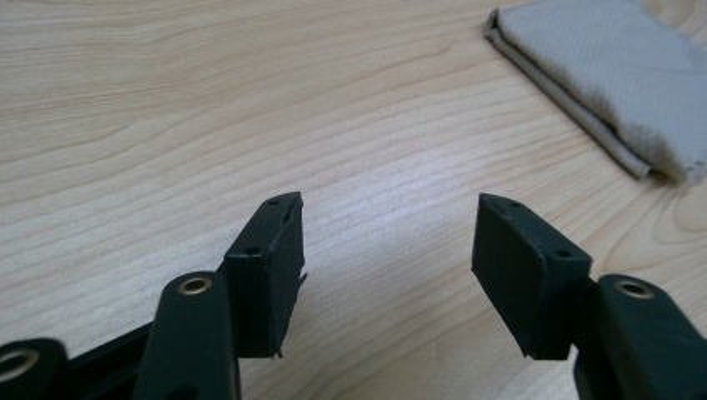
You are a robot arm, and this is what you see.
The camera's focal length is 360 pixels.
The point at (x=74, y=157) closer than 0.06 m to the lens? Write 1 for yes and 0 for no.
0
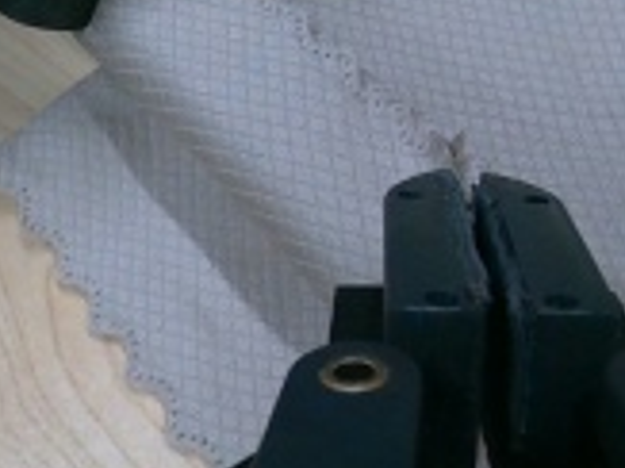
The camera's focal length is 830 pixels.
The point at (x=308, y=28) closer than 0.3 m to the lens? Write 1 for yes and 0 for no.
1
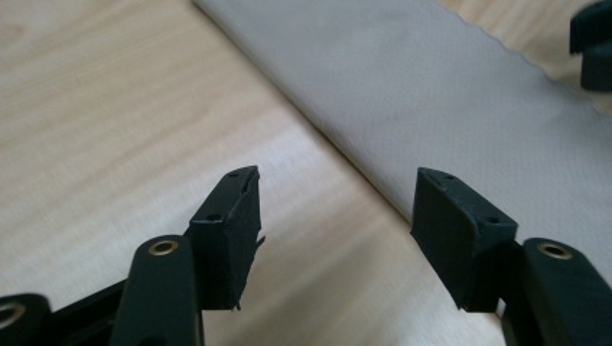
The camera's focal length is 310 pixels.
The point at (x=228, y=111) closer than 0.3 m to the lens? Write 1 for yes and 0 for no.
1
